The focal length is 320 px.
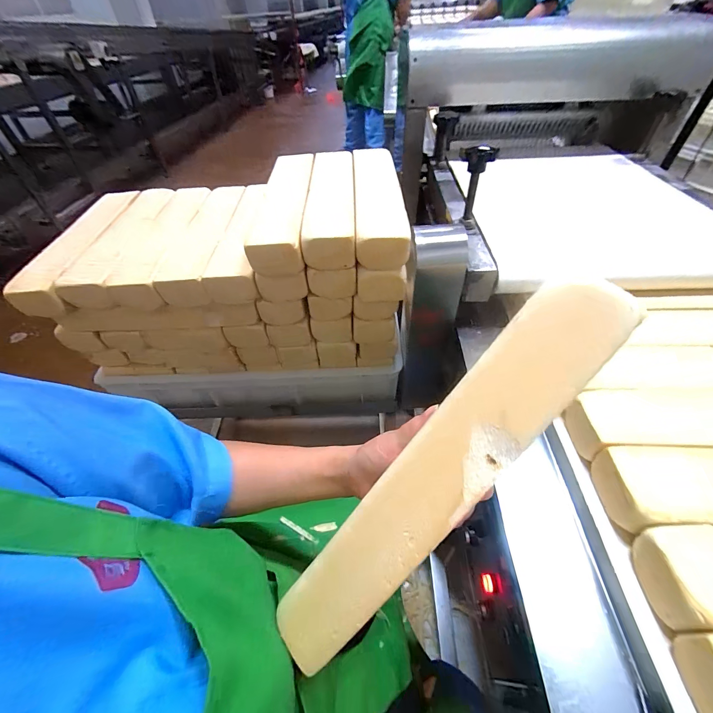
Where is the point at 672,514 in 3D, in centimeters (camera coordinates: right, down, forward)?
(30.0, 14.9, 30.8)

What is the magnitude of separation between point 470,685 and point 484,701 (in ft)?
0.097

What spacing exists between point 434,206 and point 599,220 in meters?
0.403

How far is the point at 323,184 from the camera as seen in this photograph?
71.4 centimetres

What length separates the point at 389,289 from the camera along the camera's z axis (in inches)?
19.91

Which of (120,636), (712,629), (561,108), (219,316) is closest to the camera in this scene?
(120,636)

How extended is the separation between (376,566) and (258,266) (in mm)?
400

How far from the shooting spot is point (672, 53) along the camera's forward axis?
692 millimetres

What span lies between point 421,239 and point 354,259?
0.115m

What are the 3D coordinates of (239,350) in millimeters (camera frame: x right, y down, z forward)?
(-225, -11, 624)

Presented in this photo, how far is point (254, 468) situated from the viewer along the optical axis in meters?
0.346

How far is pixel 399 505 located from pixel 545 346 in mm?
145

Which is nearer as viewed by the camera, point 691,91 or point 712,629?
point 712,629

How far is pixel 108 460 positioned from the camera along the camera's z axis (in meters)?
0.258

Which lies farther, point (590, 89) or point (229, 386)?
point (590, 89)

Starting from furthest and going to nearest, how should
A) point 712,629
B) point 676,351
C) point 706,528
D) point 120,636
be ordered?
point 676,351
point 706,528
point 712,629
point 120,636

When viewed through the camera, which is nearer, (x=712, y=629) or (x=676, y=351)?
(x=712, y=629)

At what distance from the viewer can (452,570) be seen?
100.2 cm

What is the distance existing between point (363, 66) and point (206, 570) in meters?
2.522

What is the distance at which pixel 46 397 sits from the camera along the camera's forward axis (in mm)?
240

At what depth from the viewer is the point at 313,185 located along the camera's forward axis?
0.719 metres

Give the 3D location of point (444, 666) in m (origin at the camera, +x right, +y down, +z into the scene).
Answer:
(0.151, 0.532, 0.557)

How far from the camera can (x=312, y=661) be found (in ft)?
0.837
